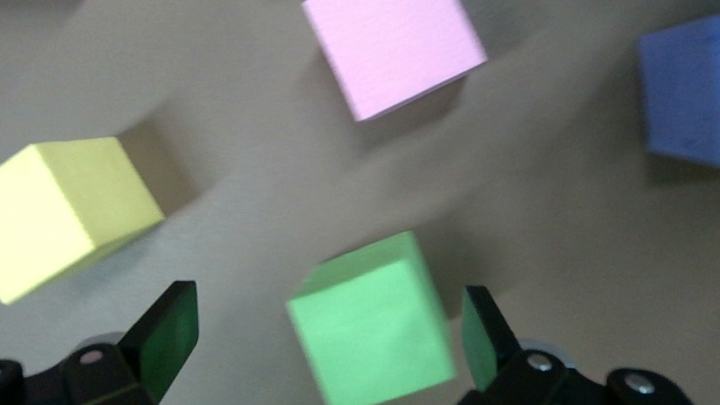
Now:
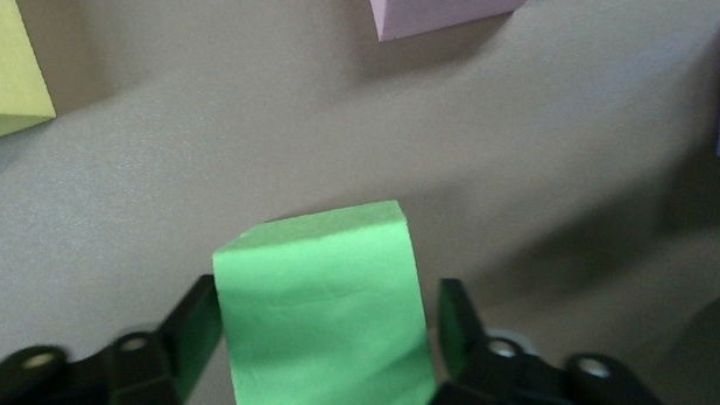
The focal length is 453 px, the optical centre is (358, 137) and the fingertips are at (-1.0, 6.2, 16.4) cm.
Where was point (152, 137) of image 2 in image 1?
[230, 219]
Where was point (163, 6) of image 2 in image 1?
[216, 127]
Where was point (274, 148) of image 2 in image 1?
[315, 210]
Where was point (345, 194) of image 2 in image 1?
[373, 232]
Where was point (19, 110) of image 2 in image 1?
[144, 224]
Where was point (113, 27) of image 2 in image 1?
[187, 149]
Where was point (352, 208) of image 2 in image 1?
[379, 243]
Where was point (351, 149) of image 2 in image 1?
[370, 200]
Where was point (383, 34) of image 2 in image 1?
[373, 118]
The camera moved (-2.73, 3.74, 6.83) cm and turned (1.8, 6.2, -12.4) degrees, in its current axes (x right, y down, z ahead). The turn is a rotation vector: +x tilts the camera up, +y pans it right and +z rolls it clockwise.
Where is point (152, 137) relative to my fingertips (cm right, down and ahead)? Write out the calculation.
Match in image 1: (230, 219)
Lens distortion: small
Without the rotation = (230, 219) rotated by (-1.8, -6.2, 12.4) degrees = (158, 201)
Parallax in y = 201 − 137 = 64 px
Pixels from centre = 201 − 137 = 64 px
Depth = (focal length × move down − pixels from centre × move ahead) / parallax = (453 × 3.74 − 64 × 6.83) / 64 = (1694.22 − 437.12) / 64 = 1257.1 / 64 = 19.6 cm
Right of the camera = (x − centre x) × depth / focal length = (152 − 358) × 19.6 / 453 = -8.9 cm
Down from the camera = (y − centre y) × depth / focal length = (137 − 137) × 19.6 / 453 = 0.0 cm
Offset = (right, down, depth) − fingertips = (-8.9, 0.0, 19.6) − (-1.0, 6.2, 16.4) = (-7.9, -6.2, 3.2) cm
If I closed now, would that point be between the fingertips? no
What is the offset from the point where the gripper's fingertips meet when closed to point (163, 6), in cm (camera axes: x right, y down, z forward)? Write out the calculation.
Match in image 1: (216, 127)
Lens distortion: small
Without the rotation = (216, 127) rotated by (-1.8, -6.2, 12.4) degrees = (165, 104)
Parallax in y = 104 − 6 = 98 px
Pixels from centre = 104 − 137 = -33 px
Depth = (focal length × move down − pixels from centre × move ahead) / parallax = (453 × 3.74 − (-33) × 6.83) / 98 = (1694.22 − (-225.39)) / 98 = 1919.61 / 98 = 19.6 cm
Right of the camera = (x − centre x) × depth / focal length = (163 − 358) × 19.6 / 453 = -8.4 cm
Down from the camera = (y − centre y) × depth / focal length = (6 − 137) × 19.6 / 453 = -5.7 cm
Offset = (right, down, depth) − fingertips = (-8.4, -5.7, 19.6) − (-1.0, 6.2, 16.4) = (-7.4, -11.9, 3.2) cm
If I closed now, would that point be between the fingertips? no
